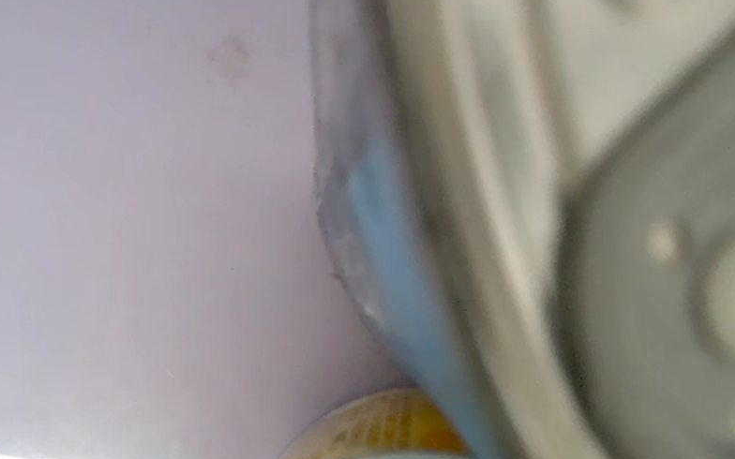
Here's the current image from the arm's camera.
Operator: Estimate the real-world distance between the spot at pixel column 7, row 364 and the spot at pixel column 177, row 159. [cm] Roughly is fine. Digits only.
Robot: 5
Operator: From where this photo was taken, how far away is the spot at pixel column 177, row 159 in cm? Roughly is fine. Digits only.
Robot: 13
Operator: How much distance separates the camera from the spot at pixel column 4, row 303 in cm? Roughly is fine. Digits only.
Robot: 13
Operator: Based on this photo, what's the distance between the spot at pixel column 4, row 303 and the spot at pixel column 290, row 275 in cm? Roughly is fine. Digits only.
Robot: 6
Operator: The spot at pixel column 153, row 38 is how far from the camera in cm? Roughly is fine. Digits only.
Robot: 13
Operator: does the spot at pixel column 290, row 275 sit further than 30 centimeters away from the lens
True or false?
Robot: false
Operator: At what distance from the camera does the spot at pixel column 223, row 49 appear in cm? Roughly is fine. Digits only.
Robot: 13
